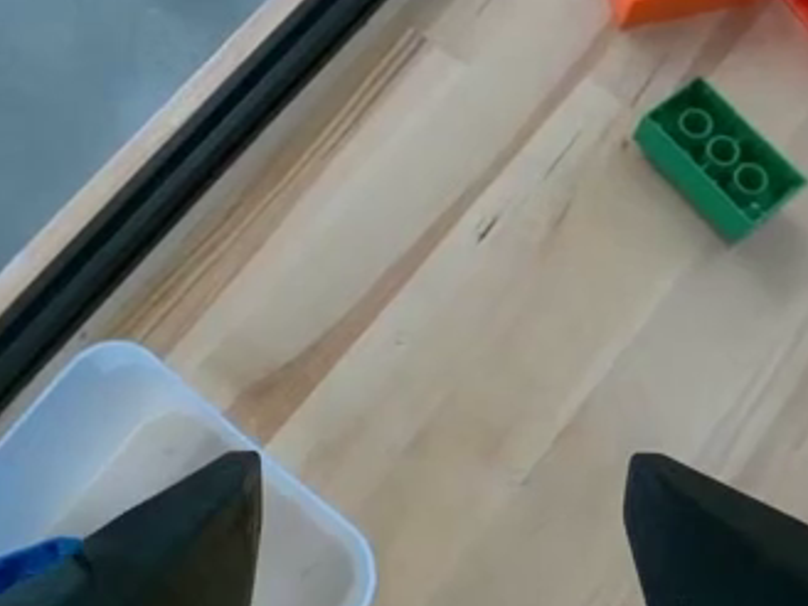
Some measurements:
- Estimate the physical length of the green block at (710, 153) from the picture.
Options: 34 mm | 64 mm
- 64 mm
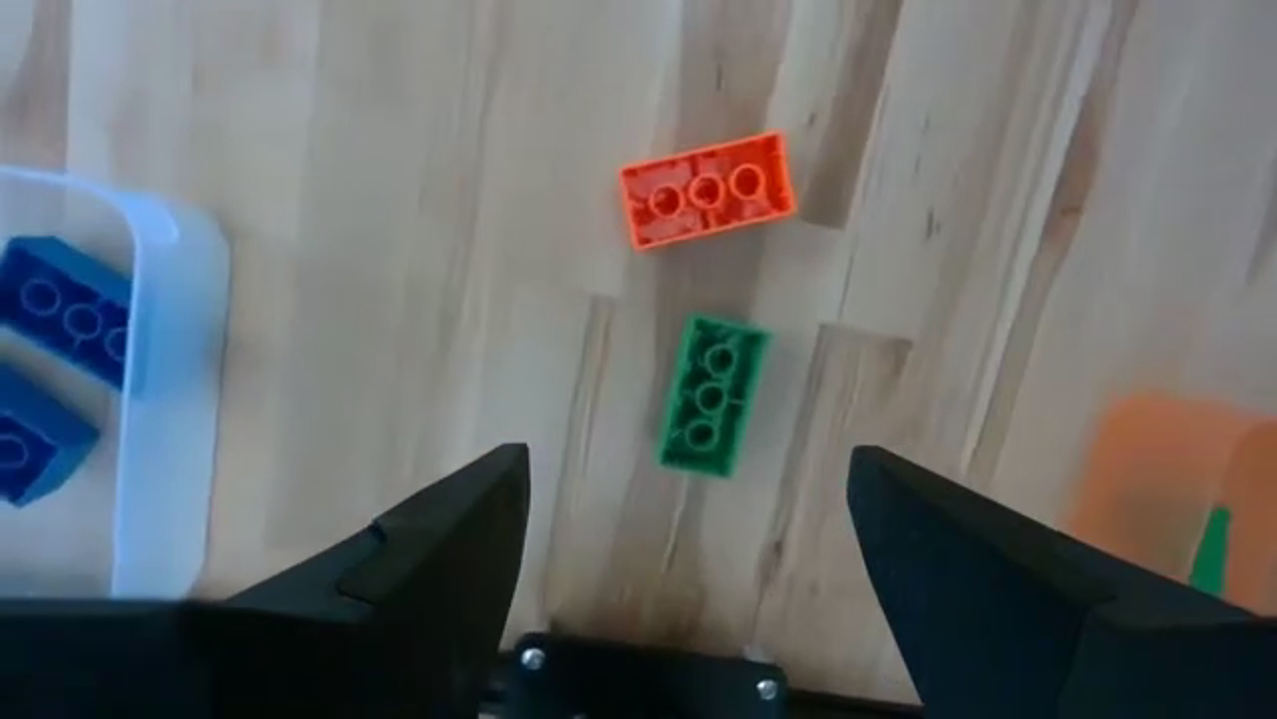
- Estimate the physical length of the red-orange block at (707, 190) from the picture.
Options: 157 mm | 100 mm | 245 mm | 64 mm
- 64 mm
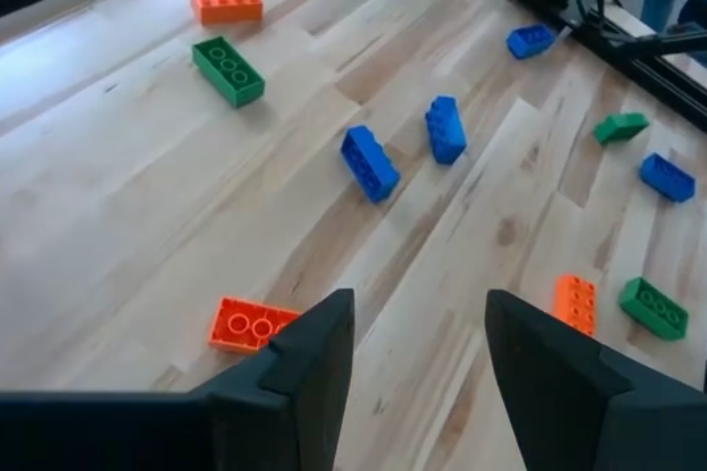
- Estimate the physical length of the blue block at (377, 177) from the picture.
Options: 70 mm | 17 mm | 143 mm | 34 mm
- 70 mm
